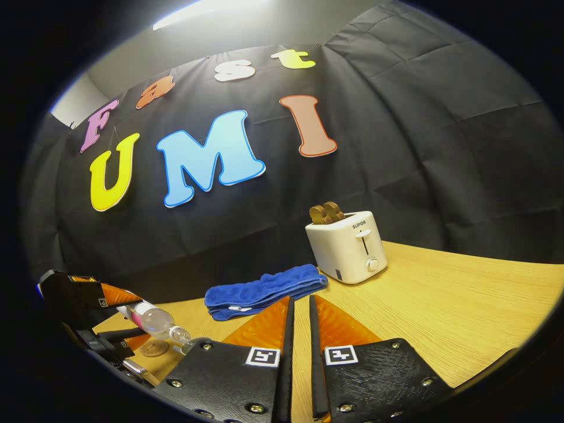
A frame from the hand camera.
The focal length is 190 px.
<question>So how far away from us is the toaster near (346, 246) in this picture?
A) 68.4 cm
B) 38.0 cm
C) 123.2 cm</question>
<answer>B)</answer>
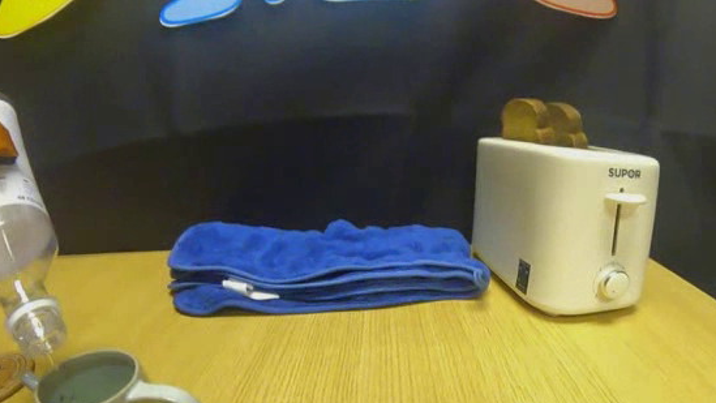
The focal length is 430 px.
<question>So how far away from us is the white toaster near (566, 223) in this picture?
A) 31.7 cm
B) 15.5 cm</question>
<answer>A)</answer>
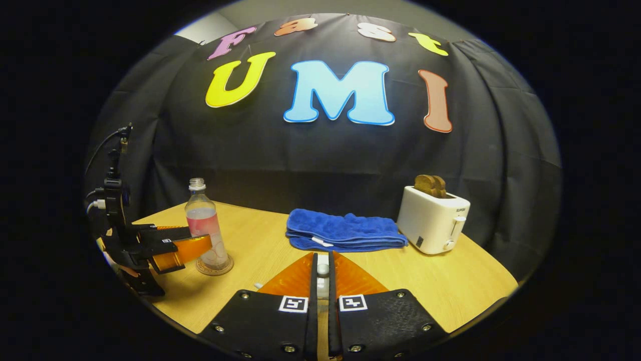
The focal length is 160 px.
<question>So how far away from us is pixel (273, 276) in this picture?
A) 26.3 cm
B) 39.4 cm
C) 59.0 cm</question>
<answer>A)</answer>
